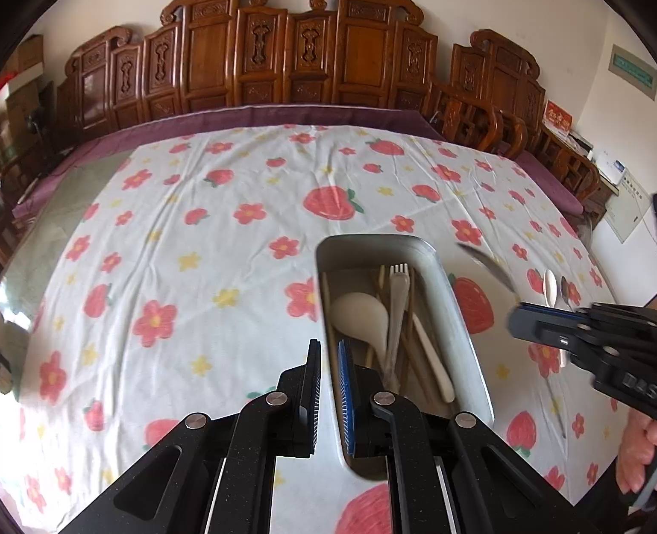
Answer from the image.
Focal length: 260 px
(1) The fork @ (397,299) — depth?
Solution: ~0.250 meters
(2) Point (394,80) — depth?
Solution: ~0.971 meters
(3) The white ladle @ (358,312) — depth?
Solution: ~0.231 meters
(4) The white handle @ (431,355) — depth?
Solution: ~0.225 meters
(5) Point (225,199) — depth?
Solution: ~0.356 meters
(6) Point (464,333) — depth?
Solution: ~0.196 meters
